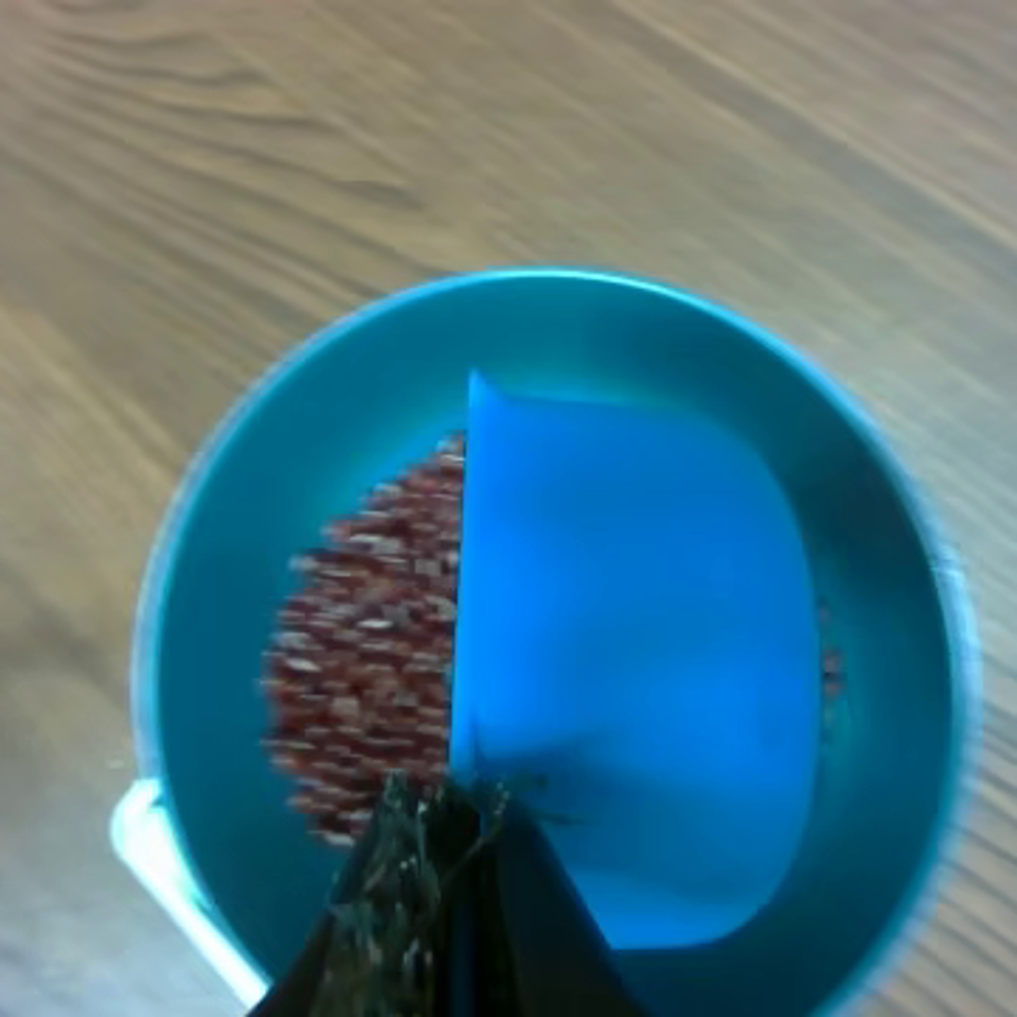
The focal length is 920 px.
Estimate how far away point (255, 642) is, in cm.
23.0
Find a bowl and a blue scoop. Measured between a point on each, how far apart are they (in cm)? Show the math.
Bowl: pixel (572, 334), depth ≈ 20.9 cm
Blue scoop: pixel (639, 625), depth ≈ 10.9 cm
Difference in the image plane ≈ 5.3 cm
Depth difference = 20.9 - 10.9 = 10.0 cm
Distance = sqrt(difference in the image plane^2 + depth difference^2) = sqrt(5.3^2 + 10.0^2) = 11.3 cm
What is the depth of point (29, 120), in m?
0.347
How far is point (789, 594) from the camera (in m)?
0.116
